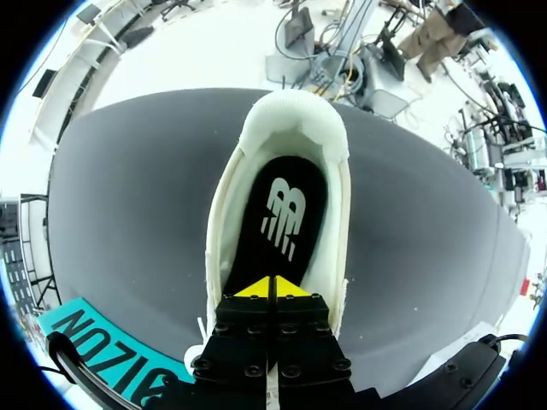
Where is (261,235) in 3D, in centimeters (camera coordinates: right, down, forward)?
(-0.9, 1.9, 13.2)

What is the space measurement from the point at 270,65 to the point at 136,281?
3.169 ft

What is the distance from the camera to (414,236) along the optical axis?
6.96 inches

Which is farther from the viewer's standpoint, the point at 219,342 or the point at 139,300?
the point at 139,300

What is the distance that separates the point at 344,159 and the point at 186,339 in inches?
10.62

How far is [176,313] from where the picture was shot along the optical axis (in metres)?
0.176

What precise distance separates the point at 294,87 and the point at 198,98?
0.837m

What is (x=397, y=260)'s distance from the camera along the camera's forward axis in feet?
0.579

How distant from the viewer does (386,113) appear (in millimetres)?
774

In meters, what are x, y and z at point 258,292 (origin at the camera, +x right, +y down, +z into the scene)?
(-0.008, 0.044, 0.089)

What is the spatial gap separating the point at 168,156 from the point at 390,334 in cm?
38.2

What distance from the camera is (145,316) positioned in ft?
0.578

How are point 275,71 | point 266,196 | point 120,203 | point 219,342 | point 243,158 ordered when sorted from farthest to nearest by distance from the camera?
point 275,71 → point 120,203 → point 266,196 → point 243,158 → point 219,342

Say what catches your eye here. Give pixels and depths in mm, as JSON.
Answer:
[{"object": "black insole", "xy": [282, 213], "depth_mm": 128}]

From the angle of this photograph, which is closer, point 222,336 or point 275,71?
point 222,336

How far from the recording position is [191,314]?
0.176 meters

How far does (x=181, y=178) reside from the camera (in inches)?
6.93

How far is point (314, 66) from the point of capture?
66.0 centimetres
